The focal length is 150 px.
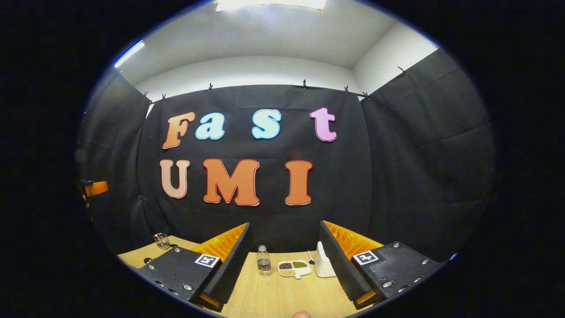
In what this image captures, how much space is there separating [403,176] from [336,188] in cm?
46.4

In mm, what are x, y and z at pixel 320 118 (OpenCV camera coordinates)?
(251, -338, 895)

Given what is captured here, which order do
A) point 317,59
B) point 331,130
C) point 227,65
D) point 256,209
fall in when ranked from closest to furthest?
point 256,209 < point 331,130 < point 227,65 < point 317,59

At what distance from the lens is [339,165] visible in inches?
33.62

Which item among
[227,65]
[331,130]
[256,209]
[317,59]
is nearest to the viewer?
[256,209]

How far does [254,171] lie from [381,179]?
83.7cm

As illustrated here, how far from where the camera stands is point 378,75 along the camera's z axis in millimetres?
1040

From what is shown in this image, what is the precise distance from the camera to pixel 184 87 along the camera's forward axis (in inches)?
41.27

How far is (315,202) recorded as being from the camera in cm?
80.7

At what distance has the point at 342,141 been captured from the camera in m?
0.884

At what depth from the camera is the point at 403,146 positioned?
650 mm

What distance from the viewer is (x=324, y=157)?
33.60 inches

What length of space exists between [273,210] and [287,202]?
0.324 ft

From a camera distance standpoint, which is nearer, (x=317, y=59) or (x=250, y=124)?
(x=250, y=124)

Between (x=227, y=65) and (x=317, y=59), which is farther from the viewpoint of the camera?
(x=317, y=59)

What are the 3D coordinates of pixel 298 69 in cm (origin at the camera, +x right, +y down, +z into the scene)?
(16.9, -118.8, 126.1)

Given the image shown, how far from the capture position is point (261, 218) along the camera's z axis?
76.6 cm

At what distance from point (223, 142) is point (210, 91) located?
1.757 feet

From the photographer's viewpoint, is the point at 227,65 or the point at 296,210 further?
the point at 227,65

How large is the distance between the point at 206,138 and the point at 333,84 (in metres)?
1.429

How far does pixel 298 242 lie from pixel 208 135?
3.093ft

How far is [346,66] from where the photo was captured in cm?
143.2

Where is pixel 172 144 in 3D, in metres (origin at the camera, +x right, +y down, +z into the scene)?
(-0.756, -0.142, 0.741)
